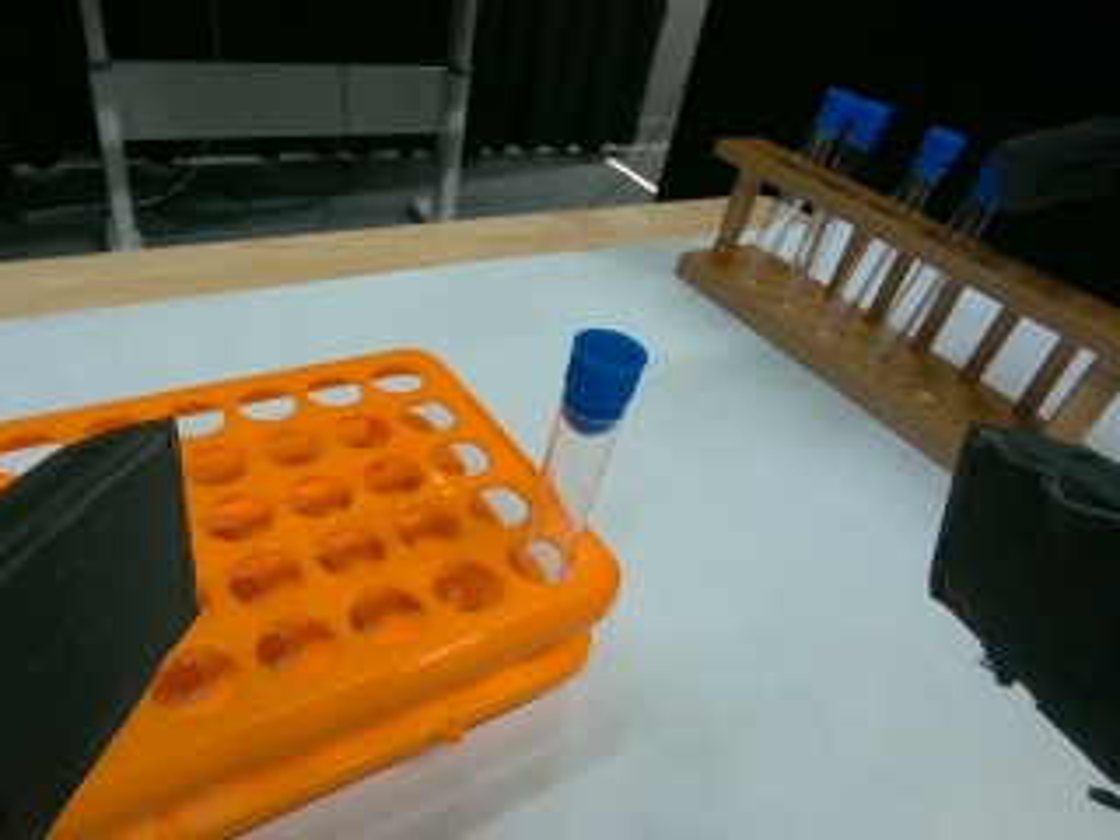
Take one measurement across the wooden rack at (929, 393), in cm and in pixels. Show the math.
Actual size ≈ 21.3 cm
Edges: (717, 236), (1096, 418)
Size in pixels = √((1096 - 717)² + (418 - 236)²) = 420 px
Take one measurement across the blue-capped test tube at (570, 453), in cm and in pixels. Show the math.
Actual size ≈ 1.4 cm
Edges: (548, 447), (605, 463)
Size in pixels = √((605 - 548)² + (463 - 447)²) = 59 px
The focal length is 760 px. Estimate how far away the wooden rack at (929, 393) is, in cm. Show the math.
Depth = focal length × actual size / size in pixels = 760 × 21.3 / 420 = 38.5 cm
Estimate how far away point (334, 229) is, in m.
1.851
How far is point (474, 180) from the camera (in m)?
2.281
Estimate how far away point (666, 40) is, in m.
2.584
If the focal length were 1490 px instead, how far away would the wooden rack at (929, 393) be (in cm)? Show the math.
Depth = focal length × actual size / size in pixels = 1490 × 21.3 / 420 = 75.6 cm
